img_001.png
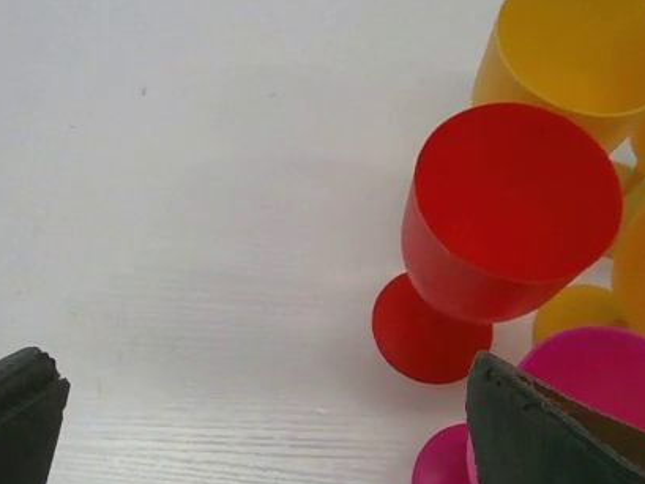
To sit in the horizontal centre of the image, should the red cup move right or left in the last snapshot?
left
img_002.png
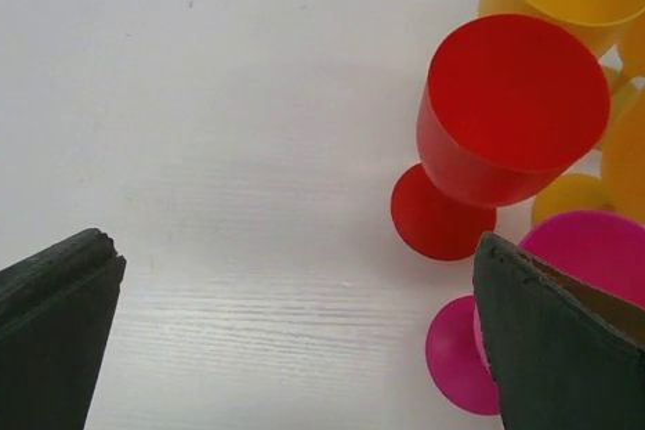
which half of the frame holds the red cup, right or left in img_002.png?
right
